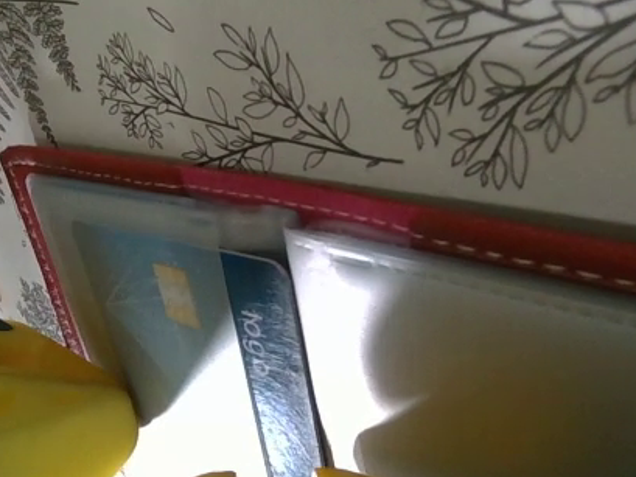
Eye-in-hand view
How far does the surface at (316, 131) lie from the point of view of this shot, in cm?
About 7.8 cm
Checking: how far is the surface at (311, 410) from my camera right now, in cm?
About 9.3 cm
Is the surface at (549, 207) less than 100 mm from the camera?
Yes
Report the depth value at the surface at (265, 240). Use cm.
About 8.4 cm
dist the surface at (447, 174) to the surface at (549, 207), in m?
About 0.011 m
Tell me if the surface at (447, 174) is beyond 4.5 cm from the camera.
Yes
